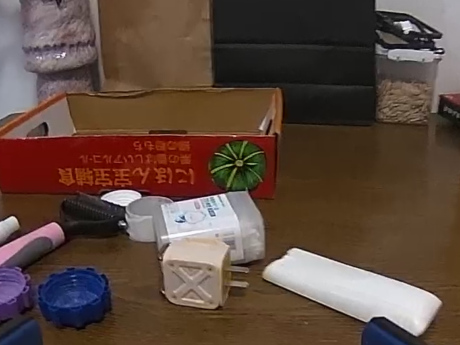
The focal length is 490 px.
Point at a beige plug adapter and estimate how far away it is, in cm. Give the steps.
Location: (196, 273)
Endpoints: (204, 238), (204, 308)
Span in the image = 308 - 238 = 70 px
True span ~ 5.0 cm
Distance = focal length * true span / span in the image = 490 * 5.0 / 70 = 35.0 cm
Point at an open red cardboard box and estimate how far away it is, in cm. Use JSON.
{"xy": [137, 171], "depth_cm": 51.1}
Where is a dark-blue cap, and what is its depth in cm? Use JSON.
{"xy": [74, 297], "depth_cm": 33.9}
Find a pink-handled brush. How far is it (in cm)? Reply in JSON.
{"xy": [18, 250], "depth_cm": 39.3}
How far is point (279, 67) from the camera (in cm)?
73.5
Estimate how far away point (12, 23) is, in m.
0.881
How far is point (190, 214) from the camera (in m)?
0.390
